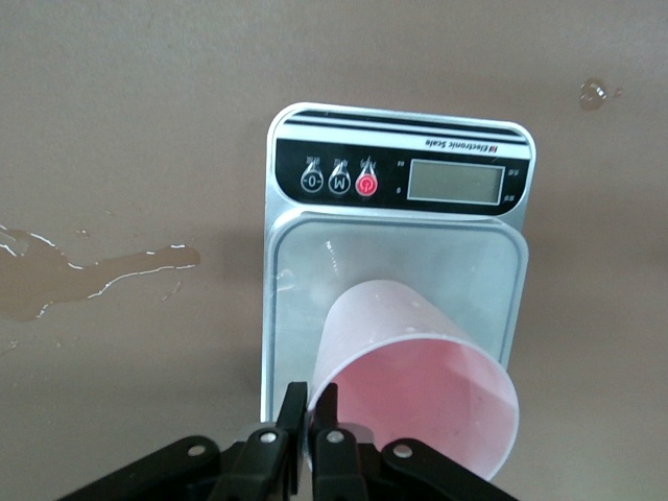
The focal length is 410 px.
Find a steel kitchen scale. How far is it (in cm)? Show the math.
Pixel: (411, 198)
Endpoints: (265, 261), (525, 267)
Size in the image = sqrt((525 - 265)^2 + (267 - 261)^2) = 260 px
True size: about 14.6 cm
Distance = focal length * true size / size in the image = 410 * 14.6 / 260 = 23.0 cm
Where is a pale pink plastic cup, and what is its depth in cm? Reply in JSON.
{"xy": [413, 378], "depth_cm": 21.3}
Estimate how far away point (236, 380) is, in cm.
26.3
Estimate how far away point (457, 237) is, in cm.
22.0
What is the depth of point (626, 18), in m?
0.226
